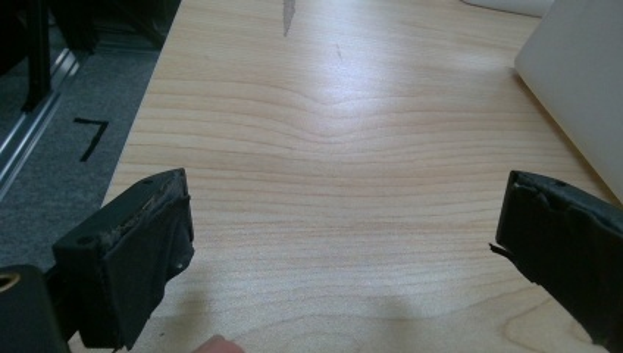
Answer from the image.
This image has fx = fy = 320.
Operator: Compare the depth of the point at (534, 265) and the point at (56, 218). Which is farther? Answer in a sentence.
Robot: Of the two, the point at (534, 265) and the point at (56, 218), the farther is the point at (56, 218).
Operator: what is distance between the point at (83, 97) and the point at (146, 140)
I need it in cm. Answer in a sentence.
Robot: The distance from the point at (83, 97) to the point at (146, 140) is 114.9 centimetres.
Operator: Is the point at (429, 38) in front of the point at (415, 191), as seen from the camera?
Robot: no
